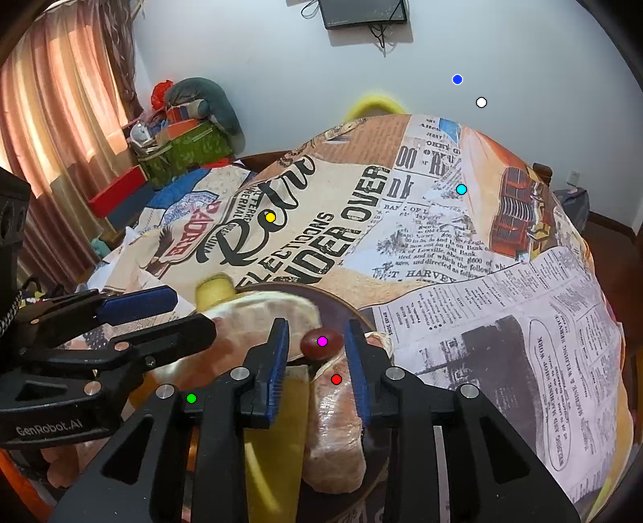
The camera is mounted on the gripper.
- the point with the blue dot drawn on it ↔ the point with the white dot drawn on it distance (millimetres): 163
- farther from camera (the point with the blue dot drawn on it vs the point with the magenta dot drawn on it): point with the blue dot drawn on it
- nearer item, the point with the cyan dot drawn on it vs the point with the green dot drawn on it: point with the green dot drawn on it
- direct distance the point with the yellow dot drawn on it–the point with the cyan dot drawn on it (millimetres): 288
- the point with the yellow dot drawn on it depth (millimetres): 350
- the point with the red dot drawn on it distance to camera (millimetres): 133
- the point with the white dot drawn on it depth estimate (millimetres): 813
